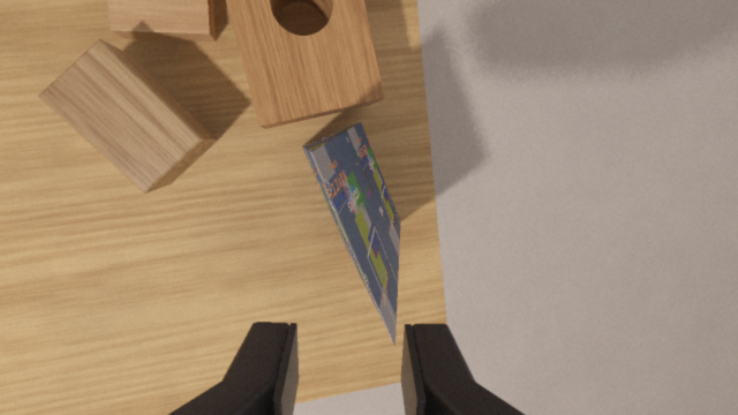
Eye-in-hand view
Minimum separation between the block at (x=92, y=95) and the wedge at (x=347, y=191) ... 0.05 m
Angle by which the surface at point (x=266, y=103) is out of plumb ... 90 degrees
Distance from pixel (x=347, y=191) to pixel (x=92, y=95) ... 0.15 m
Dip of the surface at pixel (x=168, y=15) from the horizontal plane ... 0 degrees
